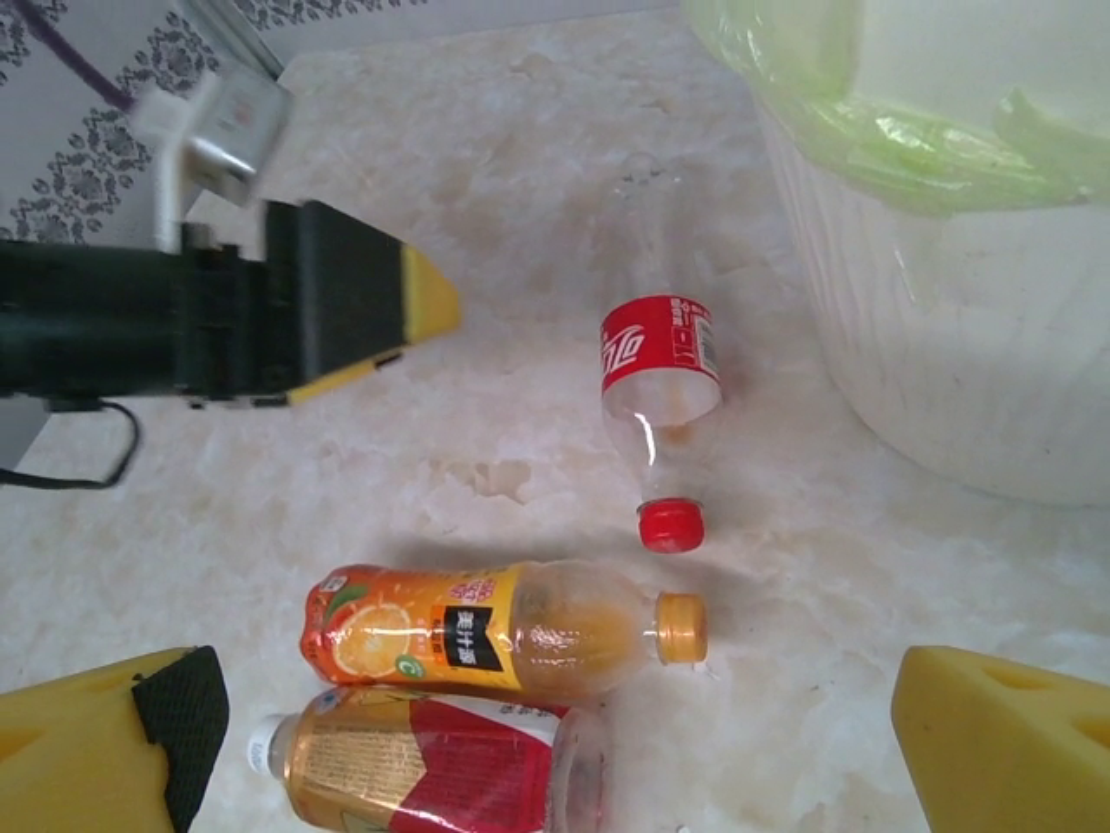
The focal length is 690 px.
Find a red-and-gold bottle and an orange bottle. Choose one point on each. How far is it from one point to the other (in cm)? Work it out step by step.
Red-and-gold bottle: pixel (434, 764), depth: about 28.6 cm
Orange bottle: pixel (486, 629), depth: about 31.0 cm
Difference across the image: about 5.4 cm
Depth difference = 31.0 - 28.6 = 2.4 cm
Distance = sqrt(difference across the image^2 + depth difference^2) = sqrt(5.4^2 + 2.4^2) = 5.9 cm
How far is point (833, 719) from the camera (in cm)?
29.5
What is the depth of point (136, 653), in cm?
47.1
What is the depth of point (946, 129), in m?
0.142
